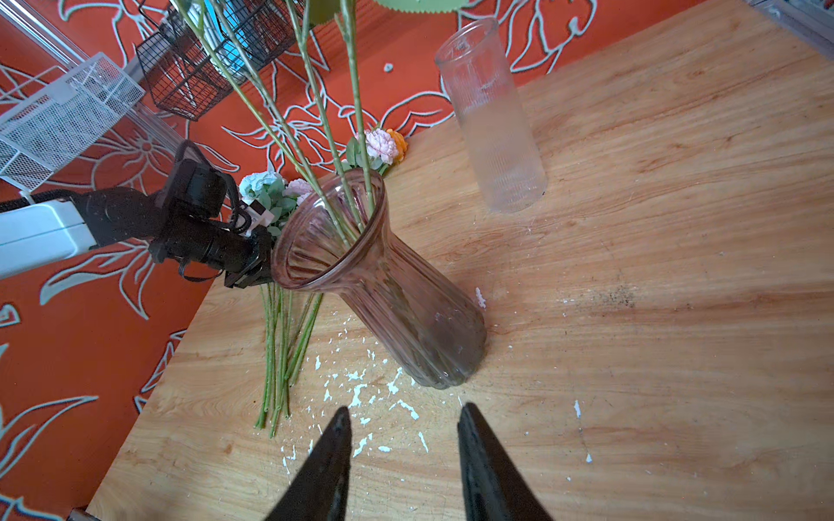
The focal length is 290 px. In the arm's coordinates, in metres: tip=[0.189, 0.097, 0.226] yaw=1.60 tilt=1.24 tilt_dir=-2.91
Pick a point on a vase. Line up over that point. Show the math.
Vase: at (409, 305)
Where the gripper would land: (542, 479)
Error right in the image ≈ -0.047 m
Error up in the image ≈ 0.100 m
Image right, in the arm's axes = (cos(yaw), sin(yaw)) = (cos(1.60), sin(1.60)) = (-0.029, 1.000)
Image up, in the arm's axes = (-sin(yaw), cos(yaw)) = (-1.000, -0.029)
Move = error right * image right + error up * image up = -0.047 * (-0.029, 1.000) + 0.100 * (-1.000, -0.029) = (-0.099, -0.050) m
Goal = tip + move = (0.189, 0.097) + (-0.099, -0.050) = (0.090, 0.047) m
Length of the move = sqrt((-0.099)^2 + (-0.050)^2) = 0.111 m
Lined up before moving (within 0.02 m)? 0.111 >= 0.02, so no
